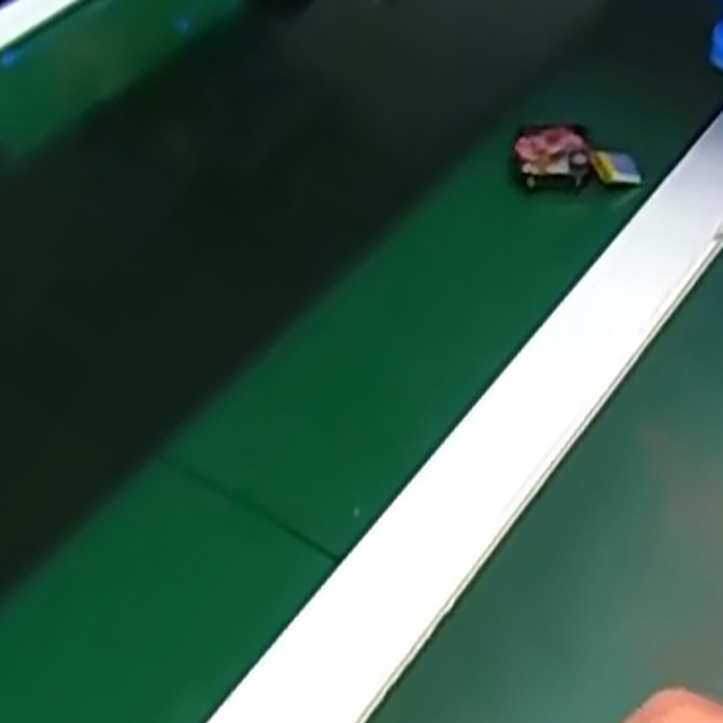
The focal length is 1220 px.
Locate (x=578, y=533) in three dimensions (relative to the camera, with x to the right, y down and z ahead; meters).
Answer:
(0.074, 0.058, 0.423)

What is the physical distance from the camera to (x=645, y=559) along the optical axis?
1.382 ft

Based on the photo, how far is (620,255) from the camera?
0.64 metres

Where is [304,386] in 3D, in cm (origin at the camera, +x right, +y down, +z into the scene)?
(-2.3, 1.0, 49.2)

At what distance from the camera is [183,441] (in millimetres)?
483

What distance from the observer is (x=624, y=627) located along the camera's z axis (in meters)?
0.41

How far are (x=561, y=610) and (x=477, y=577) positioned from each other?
0.03 meters

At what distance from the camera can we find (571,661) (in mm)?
402

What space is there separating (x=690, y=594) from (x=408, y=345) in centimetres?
15.5

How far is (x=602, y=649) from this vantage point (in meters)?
0.40

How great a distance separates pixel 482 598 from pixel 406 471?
73 millimetres

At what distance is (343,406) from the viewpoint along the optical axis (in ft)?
1.61

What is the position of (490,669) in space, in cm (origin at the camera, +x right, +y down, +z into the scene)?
(4.1, 9.8, 40.1)

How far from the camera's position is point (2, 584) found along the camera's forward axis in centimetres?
63.0

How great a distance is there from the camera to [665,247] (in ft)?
2.04

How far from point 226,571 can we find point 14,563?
0.23m
